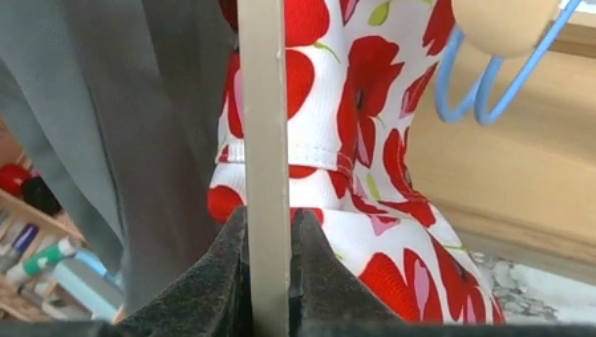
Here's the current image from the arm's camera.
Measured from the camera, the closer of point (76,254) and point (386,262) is point (386,262).
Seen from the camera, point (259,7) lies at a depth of 0.086 m.
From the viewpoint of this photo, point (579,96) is 0.545 m away.
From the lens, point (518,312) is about 0.484 m away.
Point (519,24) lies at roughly 0.132 m from the camera.
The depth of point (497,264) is 0.504 m.
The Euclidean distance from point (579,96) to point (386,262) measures 0.449 m.
